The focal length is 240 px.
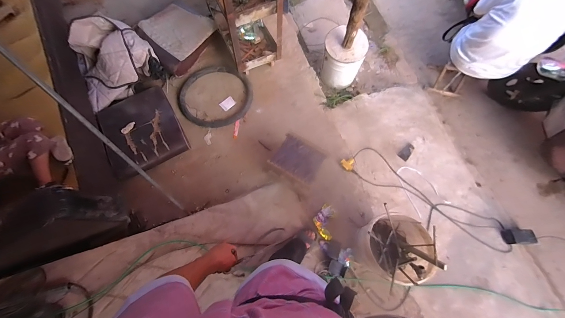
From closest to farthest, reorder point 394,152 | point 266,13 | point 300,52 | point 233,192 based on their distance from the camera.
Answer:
1. point 266,13
2. point 233,192
3. point 394,152
4. point 300,52

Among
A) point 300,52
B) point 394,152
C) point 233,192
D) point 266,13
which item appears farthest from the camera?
point 300,52

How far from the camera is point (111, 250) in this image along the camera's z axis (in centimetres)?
125.3

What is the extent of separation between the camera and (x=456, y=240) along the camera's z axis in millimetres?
1618

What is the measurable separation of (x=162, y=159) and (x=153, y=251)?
0.547 meters

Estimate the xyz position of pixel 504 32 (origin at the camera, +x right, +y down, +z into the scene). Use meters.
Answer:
(1.189, -0.676, 1.300)

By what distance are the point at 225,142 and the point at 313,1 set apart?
165.3 cm

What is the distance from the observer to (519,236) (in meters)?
1.731

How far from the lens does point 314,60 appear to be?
202.0 cm

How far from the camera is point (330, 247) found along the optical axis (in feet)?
4.806

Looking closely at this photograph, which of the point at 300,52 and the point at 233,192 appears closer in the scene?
the point at 233,192

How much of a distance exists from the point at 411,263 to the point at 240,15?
5.066 ft

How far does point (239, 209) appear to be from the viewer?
55.62 inches

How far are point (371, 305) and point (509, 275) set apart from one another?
3.056 ft

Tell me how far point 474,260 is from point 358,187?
0.913 meters

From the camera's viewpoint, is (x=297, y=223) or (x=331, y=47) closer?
(x=297, y=223)

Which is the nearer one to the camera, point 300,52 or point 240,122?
point 240,122

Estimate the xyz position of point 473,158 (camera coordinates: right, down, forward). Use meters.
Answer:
(1.501, -0.006, 1.909)

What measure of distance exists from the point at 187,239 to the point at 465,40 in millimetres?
2079

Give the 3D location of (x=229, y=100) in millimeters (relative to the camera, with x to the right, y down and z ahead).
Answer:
(-378, -413, 1719)

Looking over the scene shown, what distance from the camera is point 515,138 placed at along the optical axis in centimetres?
200.0

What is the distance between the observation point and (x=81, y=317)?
1173 millimetres

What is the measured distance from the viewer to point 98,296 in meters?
1.178
